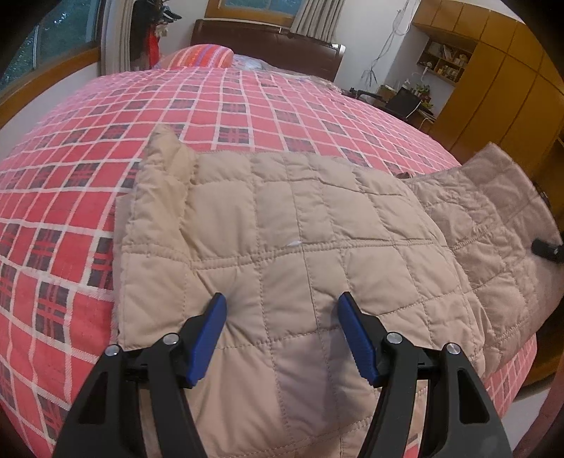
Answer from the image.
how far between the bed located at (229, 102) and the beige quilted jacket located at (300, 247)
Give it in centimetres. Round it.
That's roughly 34 cm.
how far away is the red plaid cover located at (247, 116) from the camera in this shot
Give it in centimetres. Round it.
30 cm, roughly.
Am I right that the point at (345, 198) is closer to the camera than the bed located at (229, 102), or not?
yes
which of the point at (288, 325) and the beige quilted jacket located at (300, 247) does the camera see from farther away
Probably the beige quilted jacket located at (300, 247).
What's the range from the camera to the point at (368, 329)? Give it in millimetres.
Its depth is about 80 mm.
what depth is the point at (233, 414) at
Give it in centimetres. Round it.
Looks like 8 cm.
